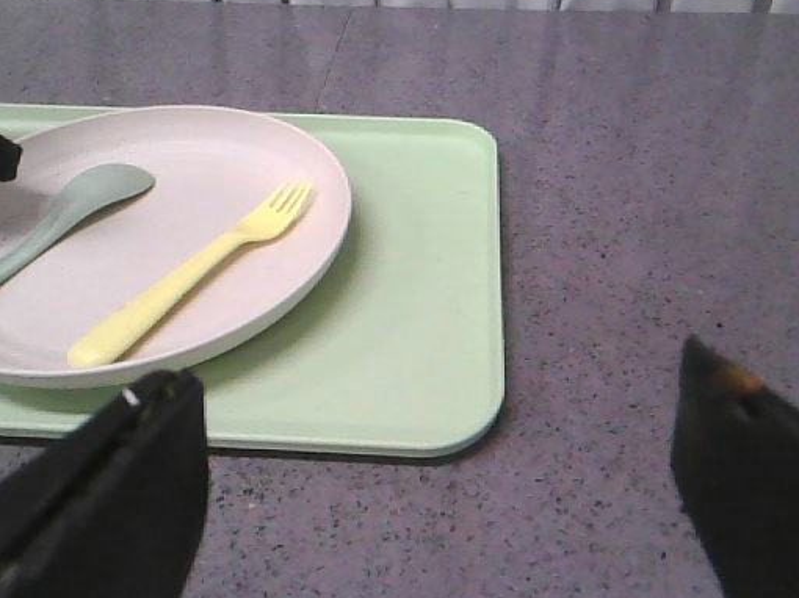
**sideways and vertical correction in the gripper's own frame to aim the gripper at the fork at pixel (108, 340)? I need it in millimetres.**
left by 149 mm; down by 113 mm

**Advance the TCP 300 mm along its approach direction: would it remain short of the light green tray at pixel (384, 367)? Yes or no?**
no

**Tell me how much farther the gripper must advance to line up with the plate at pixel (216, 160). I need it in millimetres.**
approx. 365 mm

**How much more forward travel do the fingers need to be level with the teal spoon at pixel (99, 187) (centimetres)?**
approx. 31.9 cm

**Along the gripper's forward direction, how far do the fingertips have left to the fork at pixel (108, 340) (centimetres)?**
approx. 21.7 cm

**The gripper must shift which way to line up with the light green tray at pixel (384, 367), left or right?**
left

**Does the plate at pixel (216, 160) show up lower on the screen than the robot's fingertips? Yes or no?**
no

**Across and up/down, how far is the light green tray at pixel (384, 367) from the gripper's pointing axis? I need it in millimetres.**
left by 21 mm; down by 122 mm

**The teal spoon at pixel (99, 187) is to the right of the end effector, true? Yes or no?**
no

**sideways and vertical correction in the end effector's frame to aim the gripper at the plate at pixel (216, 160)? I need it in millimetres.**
left by 133 mm; down by 70 mm

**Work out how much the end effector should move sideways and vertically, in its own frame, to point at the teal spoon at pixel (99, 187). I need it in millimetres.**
left by 188 mm; down by 72 mm

